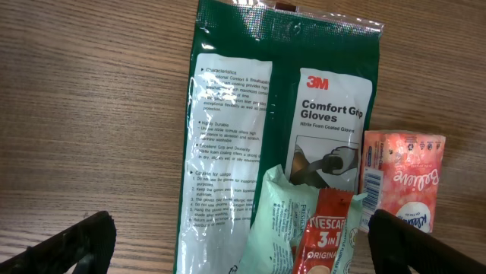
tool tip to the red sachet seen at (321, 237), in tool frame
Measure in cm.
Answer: 4.3 cm to the right / 3.3 cm down / 2.4 cm forward
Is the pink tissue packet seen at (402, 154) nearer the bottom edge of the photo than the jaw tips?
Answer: no
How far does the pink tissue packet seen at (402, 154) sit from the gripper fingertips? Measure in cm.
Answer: around 13.0 cm
